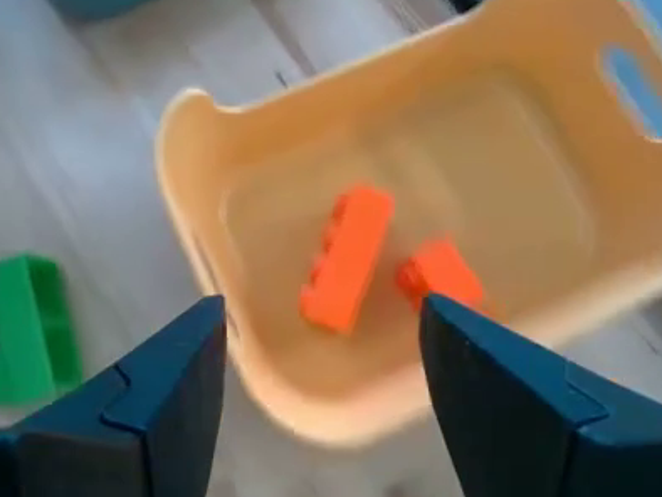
The green block at column 10, row 308, relative to the gripper: left side or right side?
Answer: Left
The orange bin at column 481, row 121, relative to the gripper: left side or right side?
Answer: Right
The long red-orange block at column 331, row 292, relative to the gripper: left side or right side?
Answer: Right
how far is the orange bin at column 481, row 121 off the gripper line vertically in the hand cam
Answer: Up 0.2 inches
What forward distance along the tool axis separates the fingertips from the green block at column 10, row 308?
Answer: Roughly 4.4 inches
